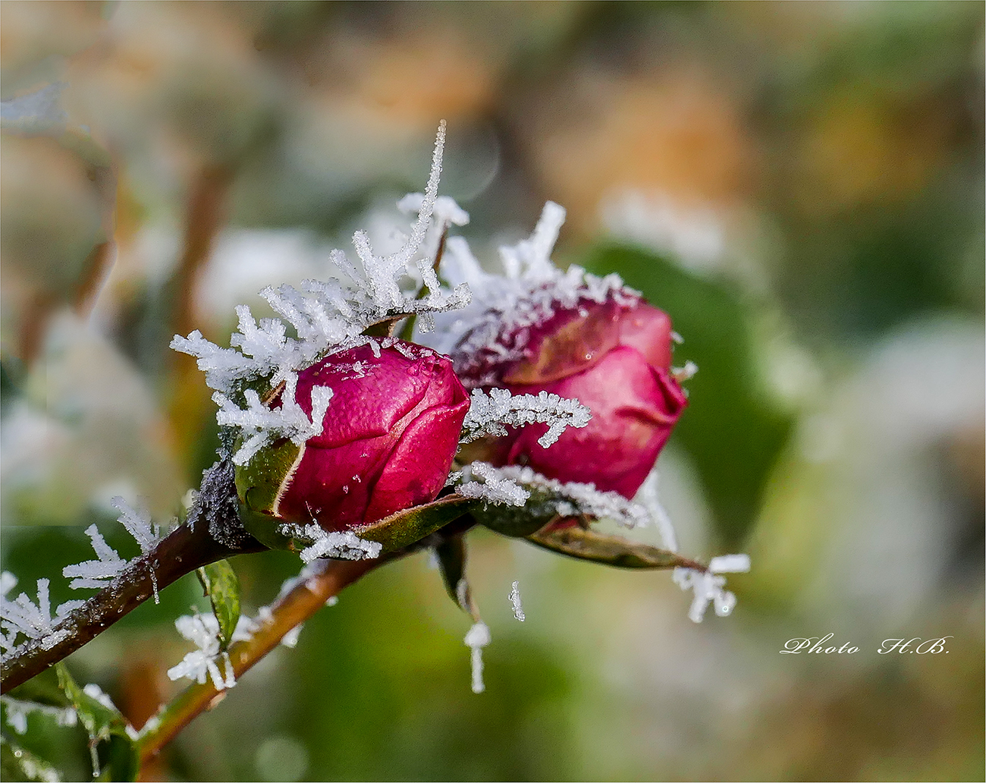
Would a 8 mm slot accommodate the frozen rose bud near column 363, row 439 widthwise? No.
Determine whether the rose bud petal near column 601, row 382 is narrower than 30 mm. Yes.
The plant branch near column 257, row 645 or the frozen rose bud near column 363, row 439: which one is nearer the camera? The frozen rose bud.
